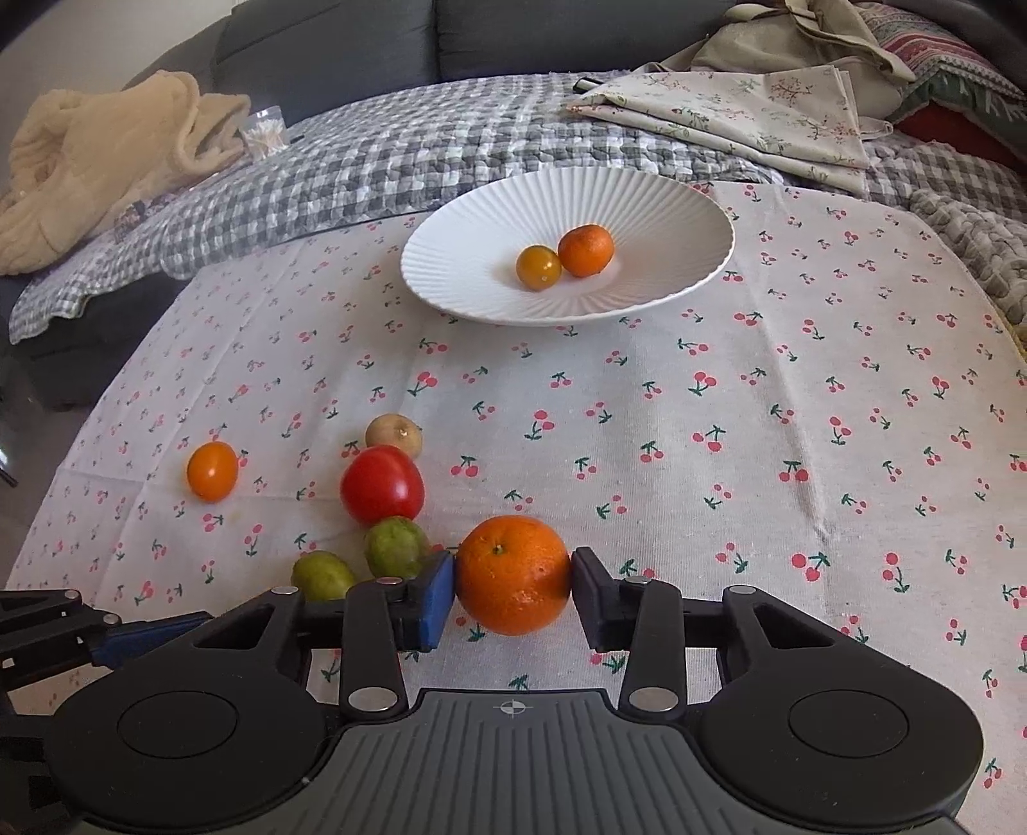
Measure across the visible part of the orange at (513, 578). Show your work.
Physical span ≈ 3.5 cm
Opposite edges: (513, 515), (513, 635)
Span in pixels = 635 - 515 = 120 px
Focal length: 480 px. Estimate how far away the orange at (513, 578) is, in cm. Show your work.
Distance from the camera = focal length × physical span / span in pixels = 480 × 3.5 / 120 = 14.0 cm
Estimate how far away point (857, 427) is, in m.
0.198
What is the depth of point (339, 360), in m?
0.299
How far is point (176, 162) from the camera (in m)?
0.678
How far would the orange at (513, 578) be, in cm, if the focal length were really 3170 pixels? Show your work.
Distance from the camera = focal length × physical span / span in pixels = 3170 × 3.5 / 120 = 92.5 cm
